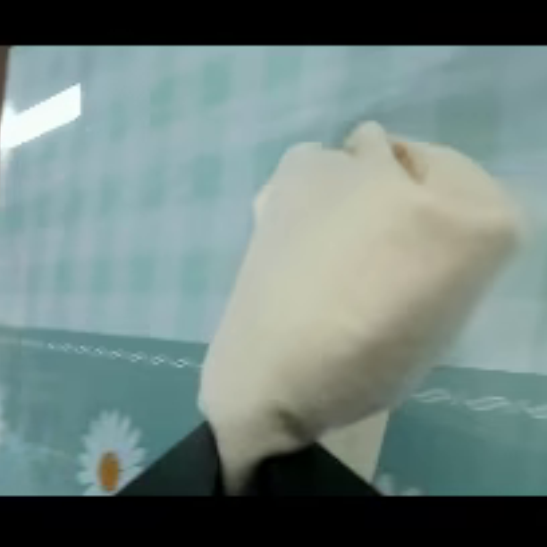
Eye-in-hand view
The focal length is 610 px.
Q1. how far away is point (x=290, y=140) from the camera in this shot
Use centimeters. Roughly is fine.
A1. 45

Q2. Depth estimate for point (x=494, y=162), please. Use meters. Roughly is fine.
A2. 0.34

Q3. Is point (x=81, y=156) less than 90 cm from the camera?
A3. Yep

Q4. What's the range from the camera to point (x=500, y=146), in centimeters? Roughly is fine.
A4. 34

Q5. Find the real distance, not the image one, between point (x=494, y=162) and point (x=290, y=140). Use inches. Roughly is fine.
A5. 6

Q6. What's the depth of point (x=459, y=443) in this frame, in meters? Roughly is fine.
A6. 0.35

